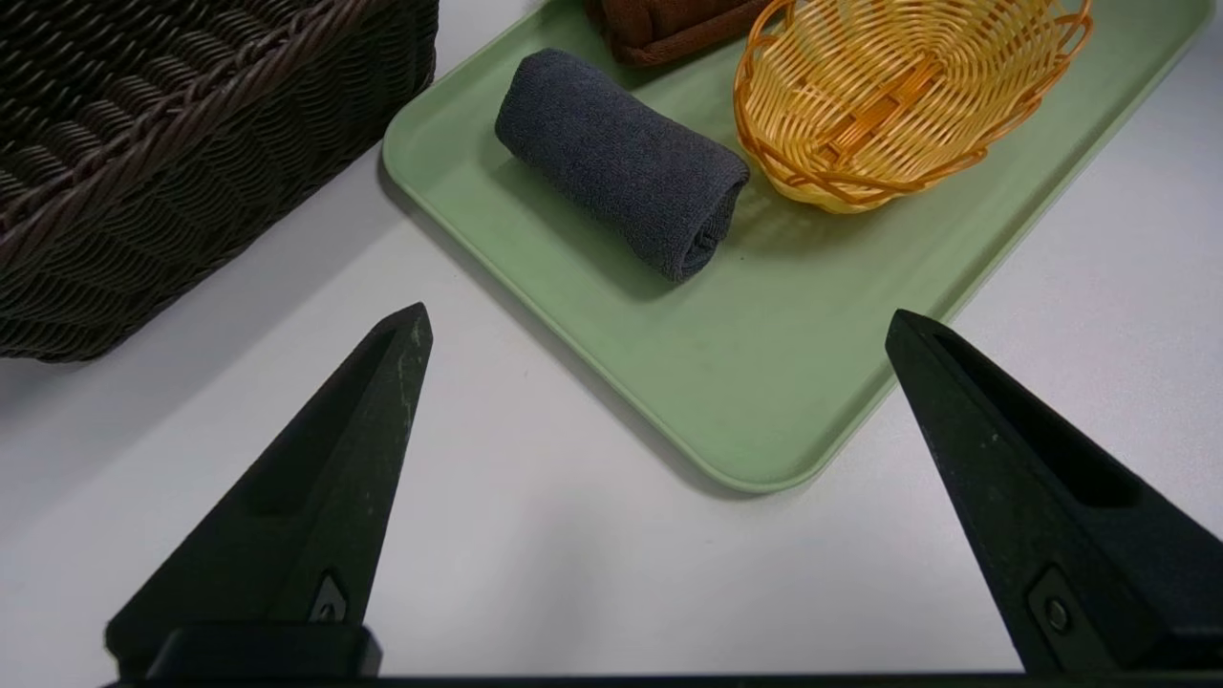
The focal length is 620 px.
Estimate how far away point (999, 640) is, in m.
0.226
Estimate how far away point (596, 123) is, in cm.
26.2
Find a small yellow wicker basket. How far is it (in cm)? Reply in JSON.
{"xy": [885, 84], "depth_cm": 30.2}
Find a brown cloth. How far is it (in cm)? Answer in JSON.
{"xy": [655, 30], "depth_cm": 29.9}
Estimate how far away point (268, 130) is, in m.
0.254
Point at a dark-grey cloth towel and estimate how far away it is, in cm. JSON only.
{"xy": [631, 163], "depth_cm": 25.5}
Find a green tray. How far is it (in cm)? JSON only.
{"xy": [740, 352], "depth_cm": 27.2}
